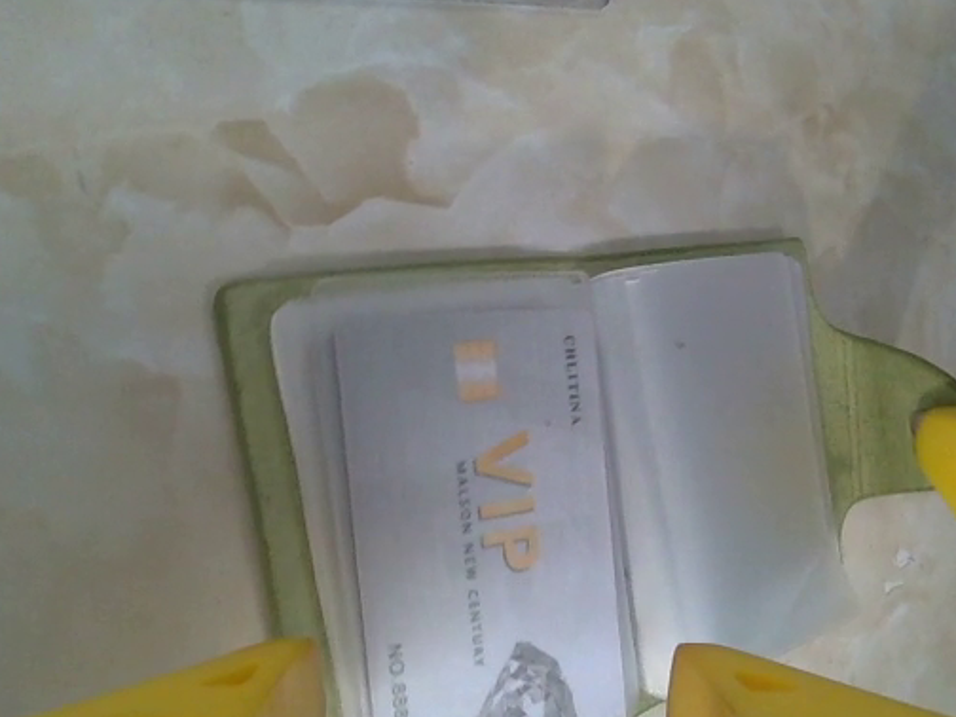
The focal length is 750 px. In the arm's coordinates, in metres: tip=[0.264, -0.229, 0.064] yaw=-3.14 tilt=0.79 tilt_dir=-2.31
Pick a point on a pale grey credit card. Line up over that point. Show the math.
Pale grey credit card: pixel (475, 535)
Going straight down, the gripper lands at: (354, 623)
Error right in the image ≈ 0.023 m
Error up in the image ≈ 0.014 m
Image right, in the arm's axes = (cos(yaw), sin(yaw)) = (cos(-3.14), sin(-3.14)) = (-1.000, -0.002)
Image up, in the arm's axes = (-sin(yaw), cos(yaw)) = (0.002, -1.000)
Move = error right × image right + error up × image up = 0.023 × (-1.000, -0.002) + 0.014 × (0.002, -1.000) = (-0.023, -0.014) m
Target = tip + move = (0.264, -0.229) + (-0.023, -0.014) = (0.241, -0.243) m
Distance to move = √((-0.023)² + (-0.014)²) = 0.027 m
Lined up before moving (within 0.02 m)? 0.027 ≥ 0.02, so no
